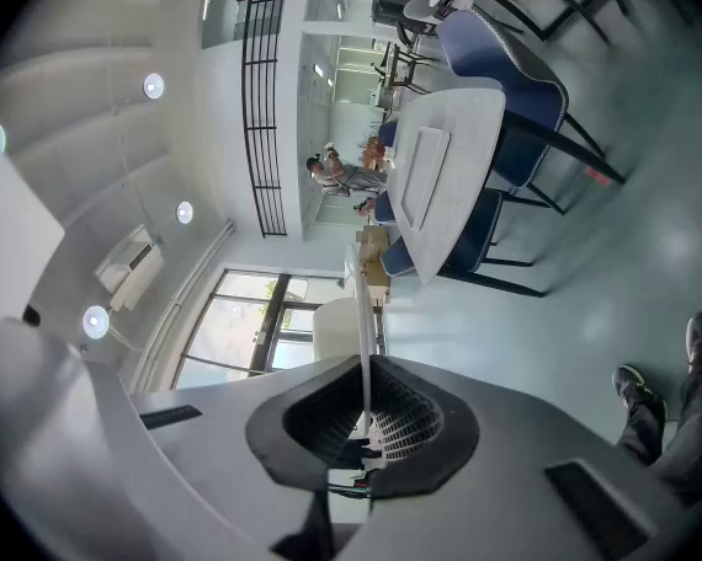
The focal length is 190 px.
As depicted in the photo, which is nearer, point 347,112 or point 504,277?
point 504,277

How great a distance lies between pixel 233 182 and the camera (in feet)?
13.790

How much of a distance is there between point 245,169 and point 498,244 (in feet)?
17.448

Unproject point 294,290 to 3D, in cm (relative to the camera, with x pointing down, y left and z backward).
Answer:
(26.8, 139.9, -461.4)

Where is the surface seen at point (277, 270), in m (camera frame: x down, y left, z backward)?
(-0.260, 1.927, -4.783)

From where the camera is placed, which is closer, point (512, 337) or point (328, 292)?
point (512, 337)

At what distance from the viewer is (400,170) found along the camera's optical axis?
3.141 feet

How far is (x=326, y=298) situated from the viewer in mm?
4546

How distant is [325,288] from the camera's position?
186.00 inches

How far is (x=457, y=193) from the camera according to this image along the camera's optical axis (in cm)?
41.8

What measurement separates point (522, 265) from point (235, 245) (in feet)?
20.195

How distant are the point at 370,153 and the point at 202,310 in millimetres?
5024

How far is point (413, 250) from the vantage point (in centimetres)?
74.5

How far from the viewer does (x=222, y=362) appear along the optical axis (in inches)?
132.94

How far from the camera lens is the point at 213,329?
3.774 m

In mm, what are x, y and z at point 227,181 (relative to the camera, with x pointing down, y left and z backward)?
(-2577, 3374, -4174)

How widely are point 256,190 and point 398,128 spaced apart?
15.026 feet

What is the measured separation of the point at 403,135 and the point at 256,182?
4616 mm

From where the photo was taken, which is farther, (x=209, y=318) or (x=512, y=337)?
(x=209, y=318)

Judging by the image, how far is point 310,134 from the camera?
13.764ft

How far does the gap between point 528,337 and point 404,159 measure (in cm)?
119.9

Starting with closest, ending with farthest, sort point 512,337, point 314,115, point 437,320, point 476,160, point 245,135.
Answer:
point 476,160, point 512,337, point 437,320, point 245,135, point 314,115

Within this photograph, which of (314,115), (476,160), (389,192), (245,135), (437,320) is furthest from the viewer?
(314,115)
